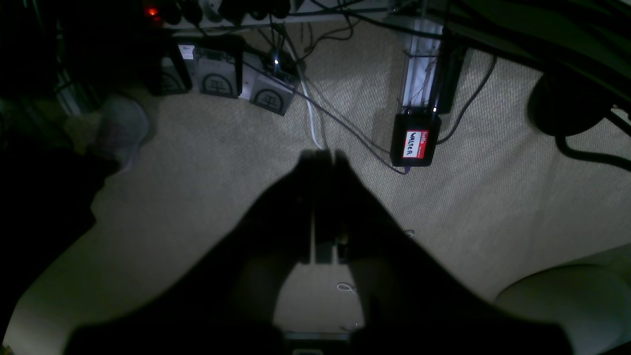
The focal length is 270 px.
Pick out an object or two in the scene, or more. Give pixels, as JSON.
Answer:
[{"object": "red label", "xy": [415, 142]}]

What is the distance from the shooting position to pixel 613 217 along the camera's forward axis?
0.527m

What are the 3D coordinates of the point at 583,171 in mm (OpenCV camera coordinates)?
(473, -16, 476)

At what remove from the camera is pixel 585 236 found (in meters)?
0.562

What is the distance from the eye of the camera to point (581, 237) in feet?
1.846

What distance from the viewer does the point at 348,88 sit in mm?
423

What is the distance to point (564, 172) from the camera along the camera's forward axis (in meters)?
0.481

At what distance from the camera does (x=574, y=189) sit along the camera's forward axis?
19.71 inches

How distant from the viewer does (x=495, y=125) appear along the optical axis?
44.4cm

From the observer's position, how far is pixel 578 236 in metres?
0.564
